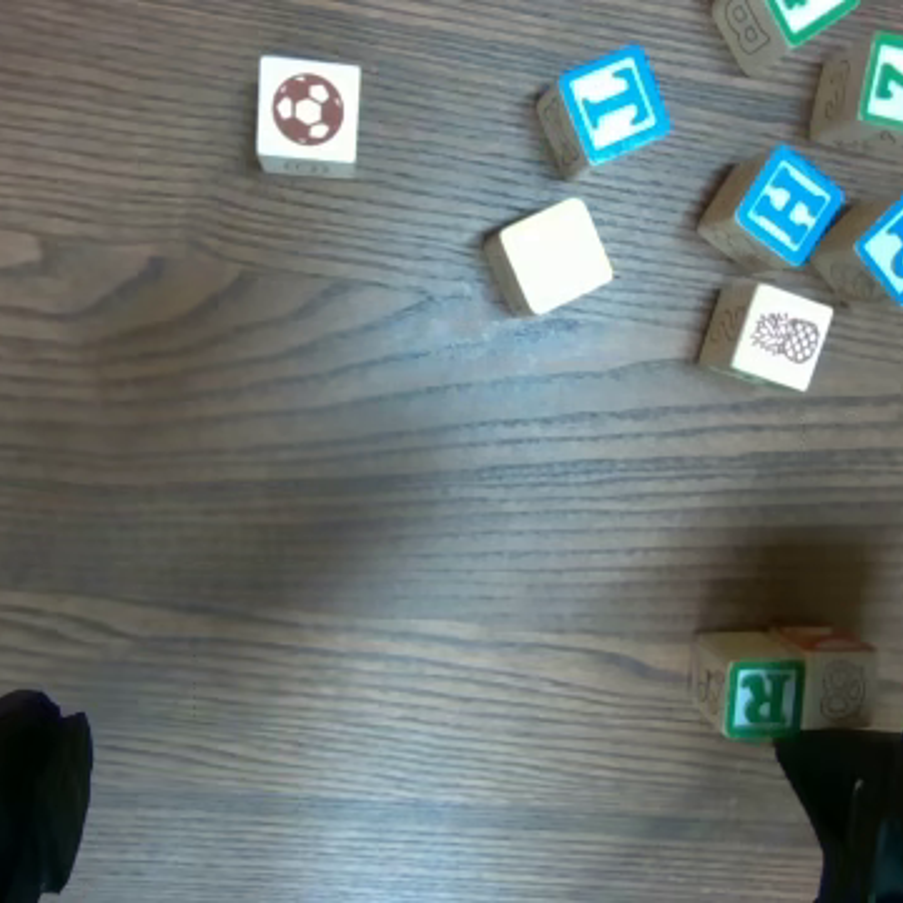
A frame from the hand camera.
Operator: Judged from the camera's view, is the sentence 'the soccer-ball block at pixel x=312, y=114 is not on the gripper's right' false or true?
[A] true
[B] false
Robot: [A]
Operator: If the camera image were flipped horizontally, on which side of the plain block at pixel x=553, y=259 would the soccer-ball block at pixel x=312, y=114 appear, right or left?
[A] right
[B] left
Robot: [A]
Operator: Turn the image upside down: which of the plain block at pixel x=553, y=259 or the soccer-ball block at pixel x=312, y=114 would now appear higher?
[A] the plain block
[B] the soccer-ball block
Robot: [A]
